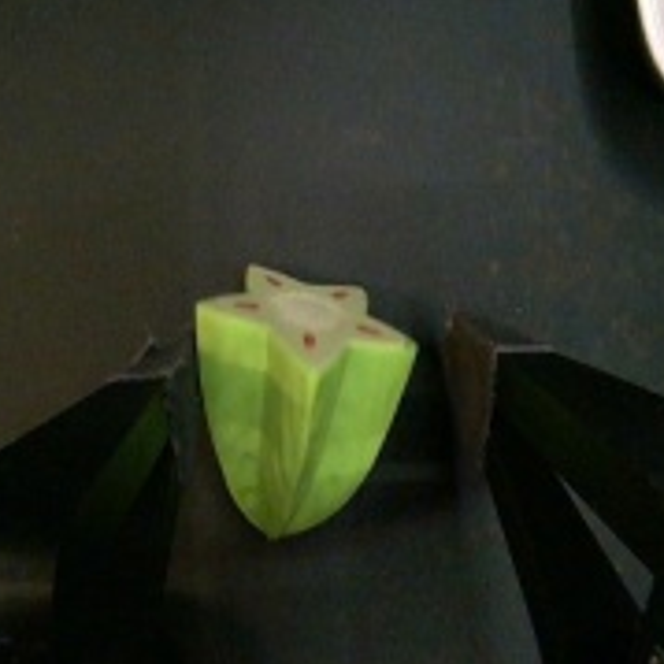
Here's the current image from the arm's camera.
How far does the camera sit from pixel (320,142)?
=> 6.4 inches
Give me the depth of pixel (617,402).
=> 3.8 inches
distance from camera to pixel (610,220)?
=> 6.6 inches
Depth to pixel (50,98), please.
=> 6.2 inches
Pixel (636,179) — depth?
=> 6.6 inches
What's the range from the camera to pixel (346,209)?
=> 6.4 inches
